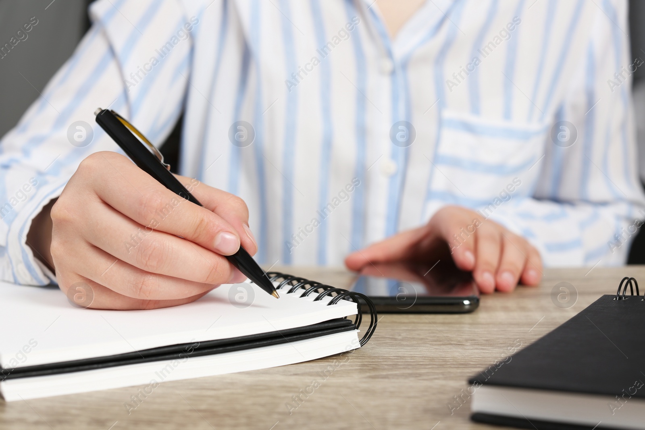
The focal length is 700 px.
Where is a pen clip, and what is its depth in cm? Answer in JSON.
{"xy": [142, 139], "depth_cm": 36.8}
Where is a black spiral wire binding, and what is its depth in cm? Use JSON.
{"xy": [328, 292], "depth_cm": 35.0}
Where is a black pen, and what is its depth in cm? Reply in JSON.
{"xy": [170, 182], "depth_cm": 35.3}
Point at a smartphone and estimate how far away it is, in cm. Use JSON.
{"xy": [419, 288], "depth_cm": 45.7}
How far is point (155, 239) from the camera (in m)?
0.333
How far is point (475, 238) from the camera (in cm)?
52.5
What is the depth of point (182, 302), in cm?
35.5
